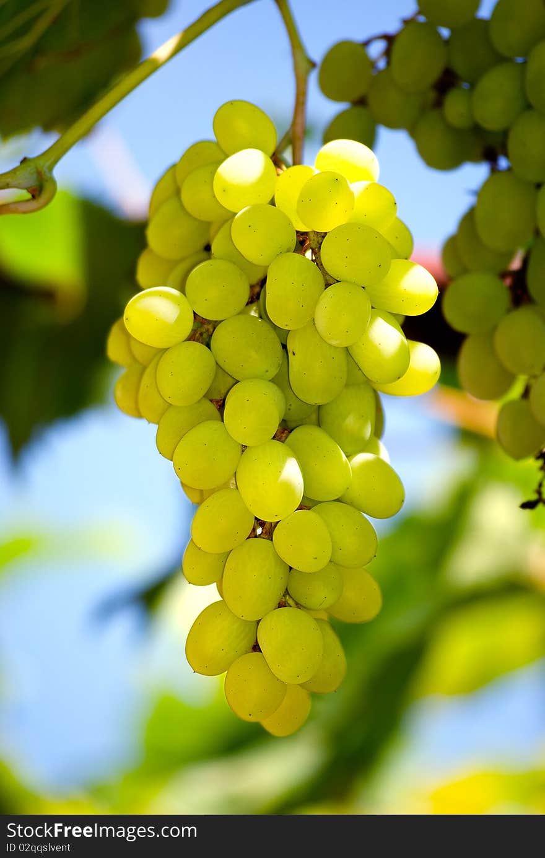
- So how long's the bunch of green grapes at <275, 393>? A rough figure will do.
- 18 cm
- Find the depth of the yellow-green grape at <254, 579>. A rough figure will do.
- 33 cm
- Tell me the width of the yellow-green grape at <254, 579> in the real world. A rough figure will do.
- 2 cm
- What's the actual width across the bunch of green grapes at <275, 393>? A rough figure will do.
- 9 cm
